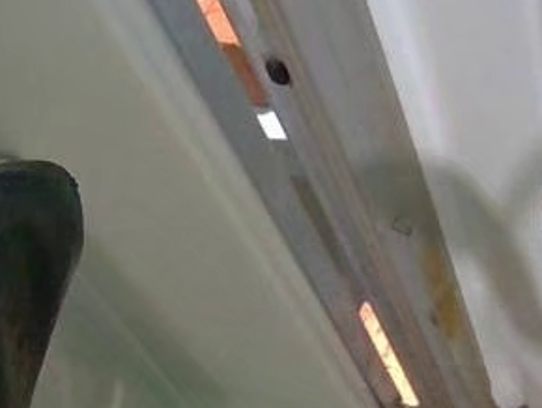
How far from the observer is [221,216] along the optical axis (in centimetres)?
27.0

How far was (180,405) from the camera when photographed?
15.59 inches

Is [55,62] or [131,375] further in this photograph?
[131,375]

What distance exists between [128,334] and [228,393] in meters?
0.072

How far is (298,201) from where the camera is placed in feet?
0.862

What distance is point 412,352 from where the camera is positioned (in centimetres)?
34.2

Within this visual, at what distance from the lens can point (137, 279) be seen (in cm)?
32.1

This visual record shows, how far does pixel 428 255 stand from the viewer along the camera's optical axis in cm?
29.1

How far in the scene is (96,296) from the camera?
1.083 ft

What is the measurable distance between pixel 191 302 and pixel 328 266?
0.067 m

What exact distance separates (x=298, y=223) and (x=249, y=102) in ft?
0.190

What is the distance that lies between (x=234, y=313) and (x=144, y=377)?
73 mm

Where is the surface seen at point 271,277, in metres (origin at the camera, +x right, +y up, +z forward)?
(0.000, -0.029, 0.301)

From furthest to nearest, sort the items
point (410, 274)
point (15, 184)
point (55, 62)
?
point (410, 274)
point (55, 62)
point (15, 184)

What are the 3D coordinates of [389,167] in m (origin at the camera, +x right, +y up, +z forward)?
(0.039, 0.012, 0.250)

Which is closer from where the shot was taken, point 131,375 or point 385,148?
point 385,148

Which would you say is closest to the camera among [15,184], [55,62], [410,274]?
[15,184]

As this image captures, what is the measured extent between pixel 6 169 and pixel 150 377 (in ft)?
0.976

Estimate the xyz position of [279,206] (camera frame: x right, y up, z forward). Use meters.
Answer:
(0.003, -0.001, 0.266)

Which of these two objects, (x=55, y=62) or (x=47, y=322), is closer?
(x=47, y=322)

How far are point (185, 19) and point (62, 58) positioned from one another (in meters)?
0.040

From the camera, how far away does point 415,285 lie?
0.304 m

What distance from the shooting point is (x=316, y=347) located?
340mm
